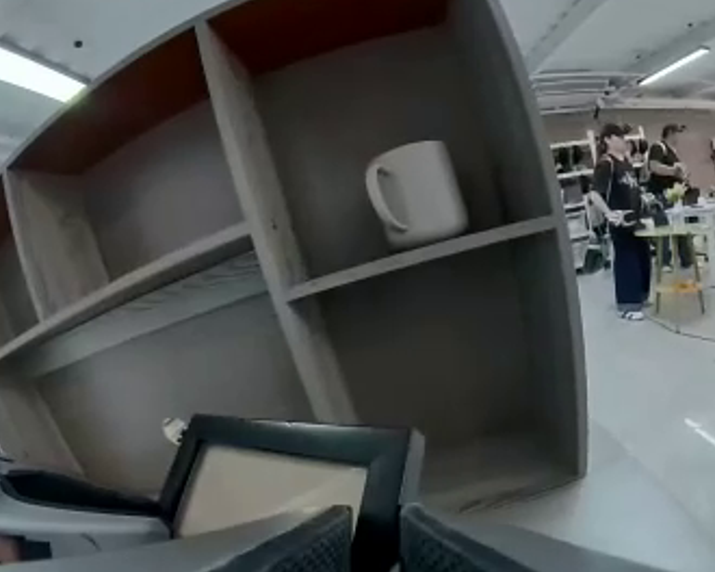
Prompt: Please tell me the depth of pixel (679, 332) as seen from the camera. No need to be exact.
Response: About 184 cm

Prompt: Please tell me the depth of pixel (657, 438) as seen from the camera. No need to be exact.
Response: About 115 cm

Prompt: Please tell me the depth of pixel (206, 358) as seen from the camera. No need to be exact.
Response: About 44 cm

